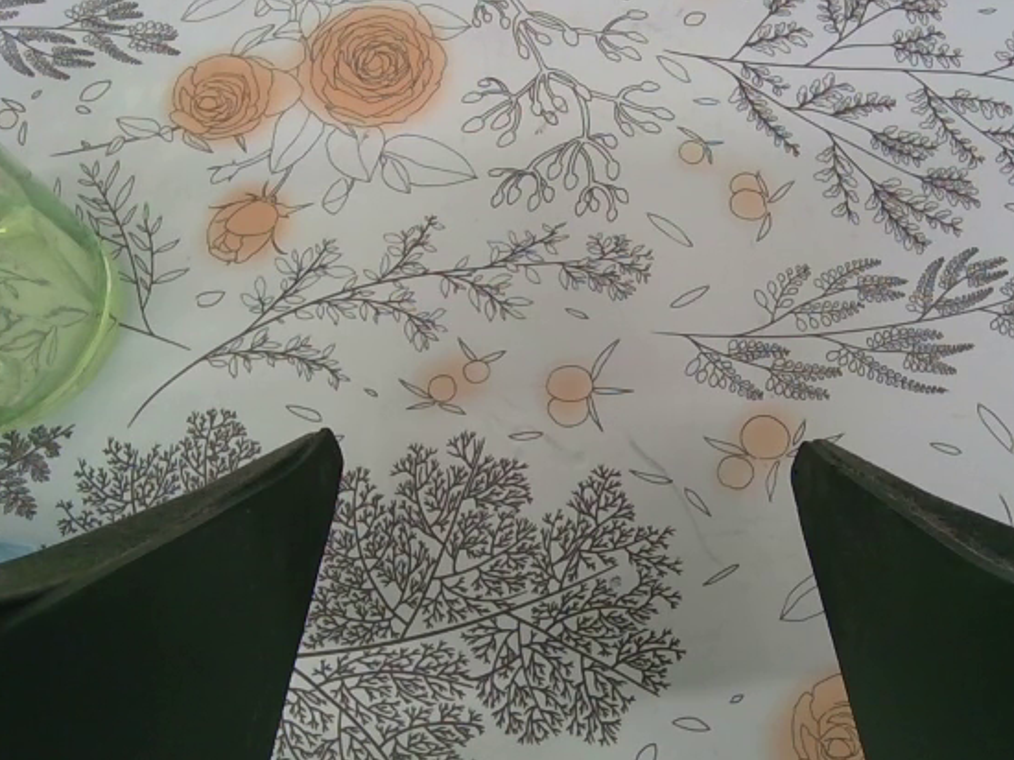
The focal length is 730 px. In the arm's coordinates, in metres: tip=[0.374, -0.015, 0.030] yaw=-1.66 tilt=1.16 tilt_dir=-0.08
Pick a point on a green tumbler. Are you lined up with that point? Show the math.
Green tumbler: at (47, 277)
Going straight down, the gripper lands at: (567, 470)
Error right in the image ≈ -0.121 m
Error up in the image ≈ 0.041 m
Image right, in the arm's axes = (cos(yaw), sin(yaw)) = (cos(-1.66), sin(-1.66)) = (-0.089, -0.996)
Image up, in the arm's axes = (-sin(yaw), cos(yaw)) = (0.996, -0.089)
Move = error right · image right + error up · image up = -0.121 · (-0.089, -0.996) + 0.041 · (0.996, -0.089) = (0.052, 0.117) m
New position = tip + move = (0.374, -0.015) + (0.052, 0.117) = (0.426, 0.102) m
Distance to move = √(0.052² + 0.117²) = 0.128 m
Lined up (within 0.02 m)? 0.128 ≥ 0.02, so no
